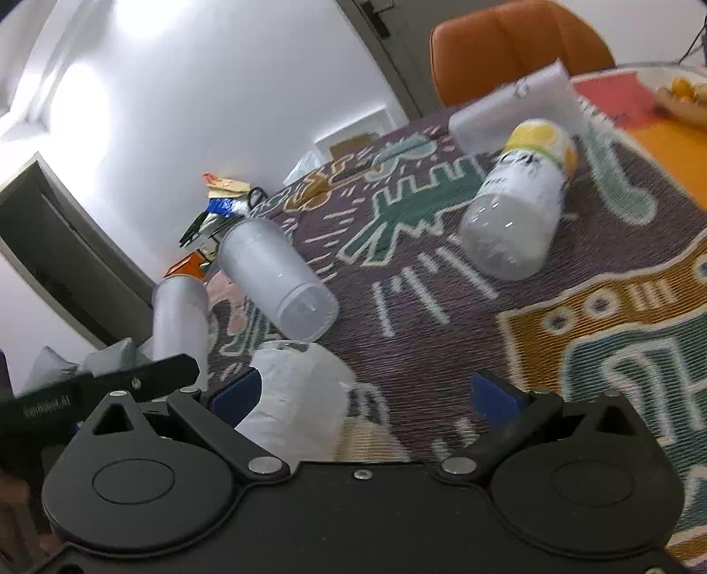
Operator: Looking at this photo, what's the depth of the point at x=305, y=14? [metres]
Robot: About 1.196 m.
Operator: Does the whitish cup at x=296, y=393 appear closer to the camera than the point at x=455, y=285 in this picture?
Robot: Yes.
Operator: Distance, the point at x=361, y=430 to the whitish cup at x=296, y=393? [metres]
Robot: ~0.056 m
Operator: How far off is the point at x=131, y=184 from whoever took this picture? [metres]
Robot: 1.942 m or so.
Operator: Say how much deeper the point at x=127, y=253 sits than the point at x=363, y=333. [metres]
Robot: My estimate is 2.011 m.
